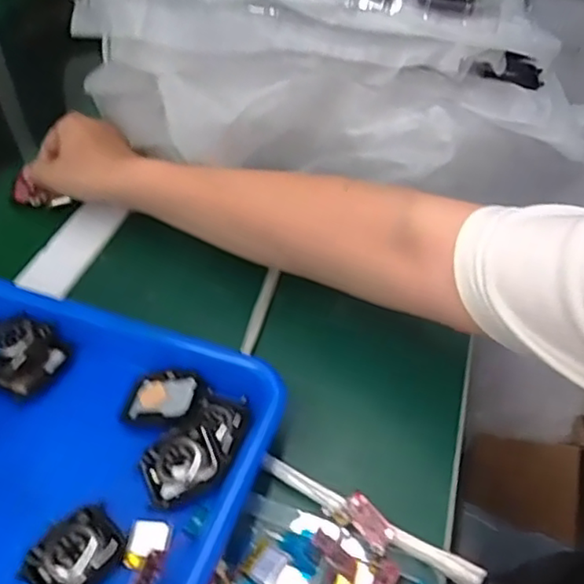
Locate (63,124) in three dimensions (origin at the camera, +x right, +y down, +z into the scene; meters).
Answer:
(-0.179, -0.132, 0.492)

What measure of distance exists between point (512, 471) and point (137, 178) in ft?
2.119

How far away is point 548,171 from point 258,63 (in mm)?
217

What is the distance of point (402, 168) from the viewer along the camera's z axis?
1.422 feet

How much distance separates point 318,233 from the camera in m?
0.399

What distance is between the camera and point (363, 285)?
39.2 centimetres

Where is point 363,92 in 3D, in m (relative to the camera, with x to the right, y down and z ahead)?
(0.050, -0.139, 0.420)

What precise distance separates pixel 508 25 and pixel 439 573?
32.3 centimetres

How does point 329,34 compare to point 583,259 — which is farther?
point 329,34

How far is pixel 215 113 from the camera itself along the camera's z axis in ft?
1.445

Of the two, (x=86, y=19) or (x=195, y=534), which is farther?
(x=86, y=19)

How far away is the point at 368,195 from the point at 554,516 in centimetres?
64.3

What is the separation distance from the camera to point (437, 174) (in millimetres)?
431

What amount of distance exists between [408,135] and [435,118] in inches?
0.91

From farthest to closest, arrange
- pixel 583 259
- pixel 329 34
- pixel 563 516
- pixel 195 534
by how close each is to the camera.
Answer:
pixel 563 516 > pixel 329 34 > pixel 195 534 > pixel 583 259

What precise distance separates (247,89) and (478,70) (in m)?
0.163

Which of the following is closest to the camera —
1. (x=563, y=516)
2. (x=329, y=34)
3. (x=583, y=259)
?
(x=583, y=259)

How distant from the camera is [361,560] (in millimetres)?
328

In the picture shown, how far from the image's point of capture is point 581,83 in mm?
1108

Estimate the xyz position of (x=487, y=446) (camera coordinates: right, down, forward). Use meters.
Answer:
(0.264, 0.207, 0.842)

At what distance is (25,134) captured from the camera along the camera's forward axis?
0.954 meters

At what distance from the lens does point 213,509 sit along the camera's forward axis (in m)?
0.326

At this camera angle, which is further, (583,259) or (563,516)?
(563,516)
